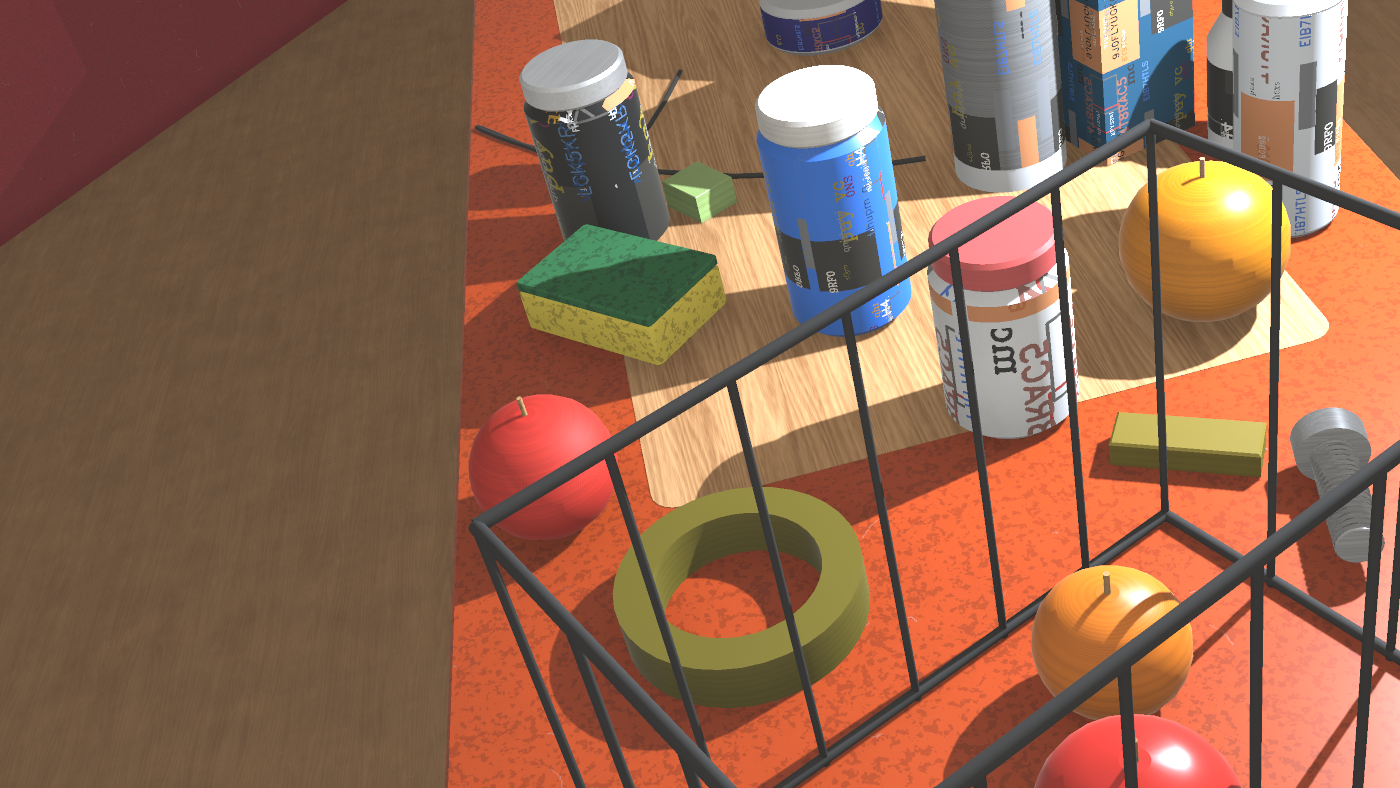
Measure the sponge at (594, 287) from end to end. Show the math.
Physical span ~ 10.8 cm
Opposite edges: (530, 271), (711, 316)
Apparent span = sqrt((711 - 530)**2 + (316 - 271)**2) = 187 px
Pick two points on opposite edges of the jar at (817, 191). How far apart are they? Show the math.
Physical span ~ 6.4 cm
Opposite edges: (769, 202), (893, 176)
Apparent span = sqrt((893 - 769)**2 + (202 - 176)**2) = 127 px
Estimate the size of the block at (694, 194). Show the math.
Physical span ~ 3.9 cm
Opposite edges: (673, 207), (727, 175)
Apparent span = sqrt((727 - 673)**2 + (207 - 175)**2) = 63 px
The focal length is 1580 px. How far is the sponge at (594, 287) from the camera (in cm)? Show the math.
Distance from the camera = focal length * physical span / apparent span = 1580 * 10.8 / 187 = 91.3 cm
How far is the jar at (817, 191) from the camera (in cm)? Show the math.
Distance from the camera = focal length * physical span / apparent span = 1580 * 6.4 / 127 = 79.6 cm
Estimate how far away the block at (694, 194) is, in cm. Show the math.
Distance from the camera = focal length * physical span / apparent span = 1580 * 3.9 / 63 = 97.8 cm
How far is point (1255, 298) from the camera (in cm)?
76.4
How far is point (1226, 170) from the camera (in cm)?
76.5
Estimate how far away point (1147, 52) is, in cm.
89.4
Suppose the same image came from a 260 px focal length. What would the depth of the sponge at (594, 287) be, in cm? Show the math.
Distance from the camera = focal length * physical span / apparent span = 260 * 10.8 / 187 = 15.0 cm
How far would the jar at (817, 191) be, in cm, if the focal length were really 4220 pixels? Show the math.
Distance from the camera = focal length * physical span / apparent span = 4220 * 6.4 / 127 = 212.7 cm
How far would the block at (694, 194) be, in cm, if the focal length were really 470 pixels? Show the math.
Distance from the camera = focal length * physical span / apparent span = 470 * 3.9 / 63 = 29.1 cm
